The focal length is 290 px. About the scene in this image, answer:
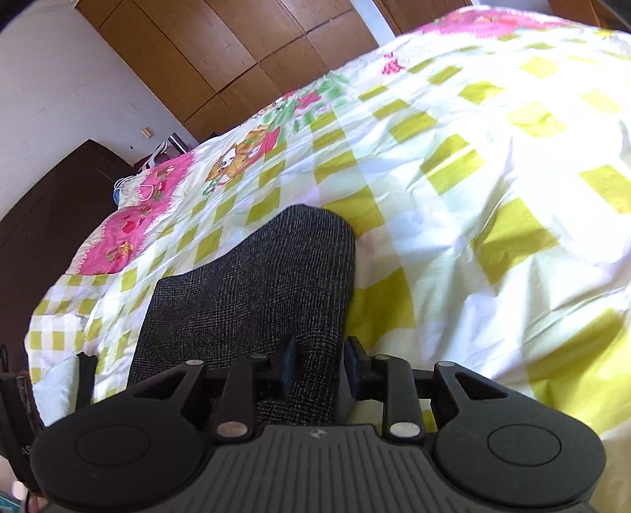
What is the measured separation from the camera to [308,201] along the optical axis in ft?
1.073

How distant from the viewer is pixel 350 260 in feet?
0.731

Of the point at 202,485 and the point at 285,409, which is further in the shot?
the point at 285,409

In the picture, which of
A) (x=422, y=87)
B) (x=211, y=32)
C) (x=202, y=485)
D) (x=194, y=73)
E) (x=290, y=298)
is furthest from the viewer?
(x=194, y=73)

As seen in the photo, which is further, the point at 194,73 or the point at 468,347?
the point at 194,73

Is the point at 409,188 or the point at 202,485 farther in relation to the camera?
the point at 409,188

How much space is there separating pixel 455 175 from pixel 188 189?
868 millimetres

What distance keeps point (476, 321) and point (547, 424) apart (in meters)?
0.103

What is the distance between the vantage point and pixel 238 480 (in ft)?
0.137

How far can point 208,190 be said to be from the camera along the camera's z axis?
26.57 inches

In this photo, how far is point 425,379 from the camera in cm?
9.0

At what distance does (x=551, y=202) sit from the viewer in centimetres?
15.0

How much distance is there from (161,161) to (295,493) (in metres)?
1.848

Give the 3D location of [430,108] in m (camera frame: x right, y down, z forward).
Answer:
(0.146, -0.213, 0.316)

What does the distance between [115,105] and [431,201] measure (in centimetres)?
223.3

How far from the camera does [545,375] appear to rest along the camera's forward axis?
0.102 meters

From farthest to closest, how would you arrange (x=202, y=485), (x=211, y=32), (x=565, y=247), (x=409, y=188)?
(x=211, y=32) → (x=409, y=188) → (x=565, y=247) → (x=202, y=485)

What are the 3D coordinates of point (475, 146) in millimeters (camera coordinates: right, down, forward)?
(146, -117, 225)

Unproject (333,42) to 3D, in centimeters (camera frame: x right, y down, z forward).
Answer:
(12.1, -167.7, 164.6)

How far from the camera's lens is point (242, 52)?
1.670m

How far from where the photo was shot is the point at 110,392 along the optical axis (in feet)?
1.181

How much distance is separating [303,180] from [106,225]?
914mm

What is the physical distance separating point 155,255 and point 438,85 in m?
0.647
